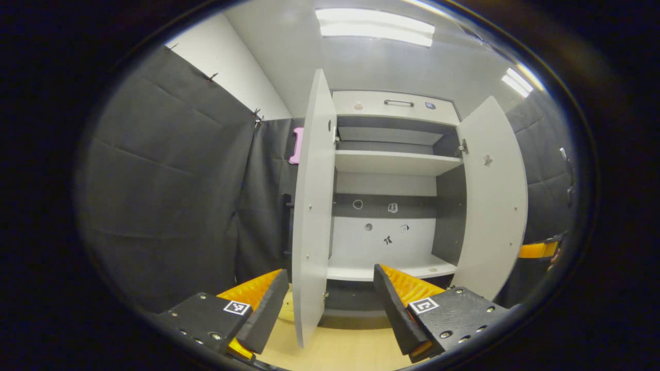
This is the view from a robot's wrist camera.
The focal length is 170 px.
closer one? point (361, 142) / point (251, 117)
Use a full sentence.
Looking at point (361, 142) and point (251, 117), what sits nearer the lens is point (361, 142).
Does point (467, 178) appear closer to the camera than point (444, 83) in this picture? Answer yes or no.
Yes.
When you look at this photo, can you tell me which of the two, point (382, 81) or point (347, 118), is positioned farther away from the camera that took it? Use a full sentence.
Looking at point (382, 81) and point (347, 118), the one further back is point (382, 81).
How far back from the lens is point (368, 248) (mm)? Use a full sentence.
Point (368, 248) appears at a camera distance of 657 mm.
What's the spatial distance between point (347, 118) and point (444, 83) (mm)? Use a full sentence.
Going straight from point (347, 118) to point (444, 83) covers 1740 mm.
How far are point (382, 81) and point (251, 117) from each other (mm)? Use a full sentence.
Between point (382, 81) and point (251, 117), the distance is 1594 mm.
